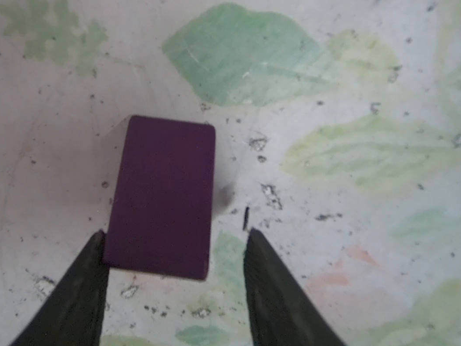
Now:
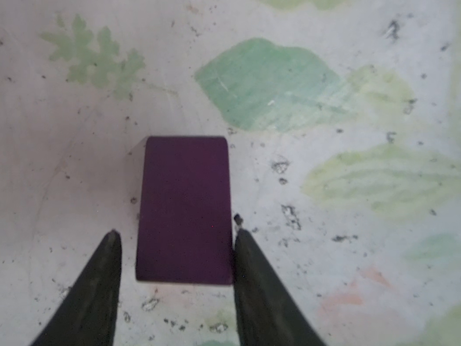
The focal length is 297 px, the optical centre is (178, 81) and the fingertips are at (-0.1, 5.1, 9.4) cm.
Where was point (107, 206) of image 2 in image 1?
[77, 191]
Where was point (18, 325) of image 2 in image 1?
out of view
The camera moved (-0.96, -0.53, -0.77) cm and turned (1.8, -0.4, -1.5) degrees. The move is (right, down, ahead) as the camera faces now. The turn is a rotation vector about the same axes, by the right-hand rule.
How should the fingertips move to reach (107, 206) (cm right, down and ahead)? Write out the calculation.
Match in image 1: (77, 191)
Lens distortion: small
With the camera's turn undone = (77, 191) rotated by (-1.8, 0.4, 1.5) degrees = (75, 199)
Parallax in x = 75 - 107 = -32 px
Pixels from centre = 75 - 178 = -103 px
Depth = (focal length * move right - pixels from centre * move ahead) / parallax = (297 * (-0.96) - (-103) * (-0.77)) / (-32) = (-285.12 - 79.31) / (-32) = -364.43 / (-32) = 11.4 cm
Right of the camera ~ -2.7 cm
Down from the camera ~ 4.5 cm
Offset = (right, down, depth) - fingertips = (-2.7, 4.5, 11.4) - (-0.1, 5.1, 9.4) = (-2.6, -0.6, 2.0) cm
Would closing now pinch that exact spot? no
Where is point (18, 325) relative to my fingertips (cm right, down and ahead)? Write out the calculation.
Match in image 1: out of view, so can't triangulate
Depth by eye ~ 13.8 cm
Right of the camera ~ -7.4 cm
Down from the camera ~ 10.6 cm
Offset = (right, down, depth) - fingertips = (-7.4, 10.6, 13.8) - (-0.1, 5.1, 9.4) = (-7.3, 5.5, 4.4) cm
Would closing now pinch that exact spot? no
